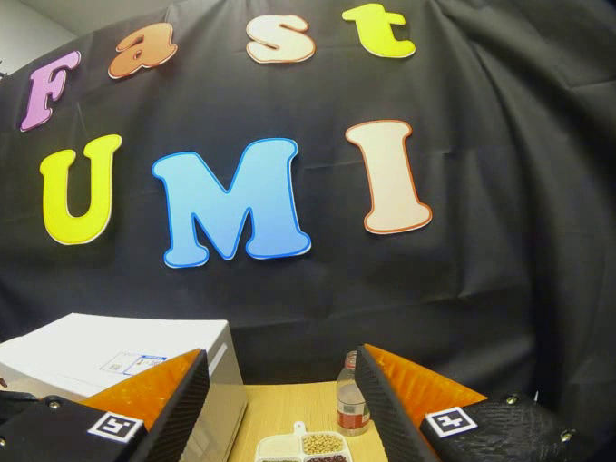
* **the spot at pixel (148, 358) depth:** 33.1 centimetres
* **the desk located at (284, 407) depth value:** 50.3 centimetres
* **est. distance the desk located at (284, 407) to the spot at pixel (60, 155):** 92.6 centimetres
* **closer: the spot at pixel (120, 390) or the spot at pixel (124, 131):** the spot at pixel (120, 390)
